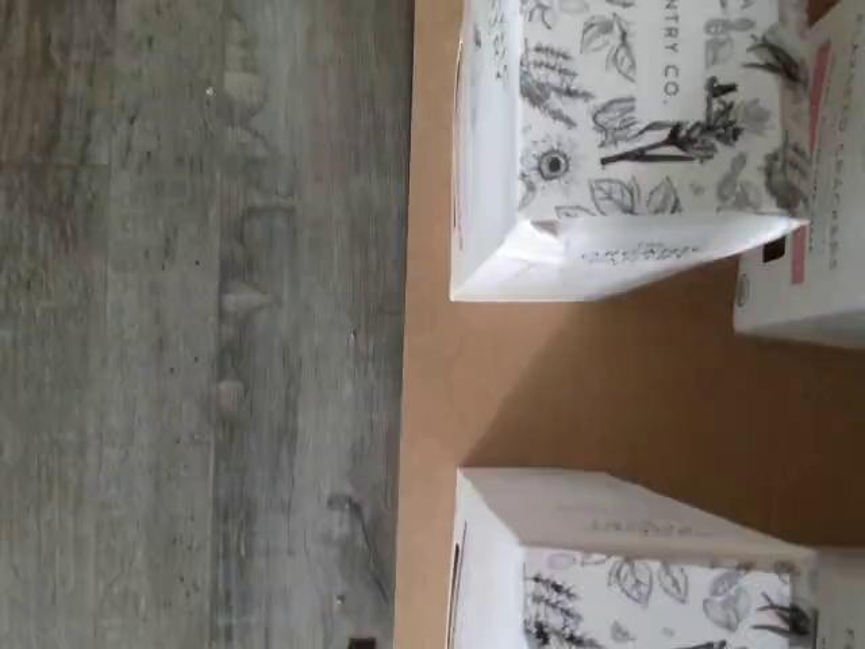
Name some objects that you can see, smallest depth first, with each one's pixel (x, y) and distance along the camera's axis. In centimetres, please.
white floral box: [552, 559]; 16.8 cm
white floral box: [603, 148]; 17.2 cm

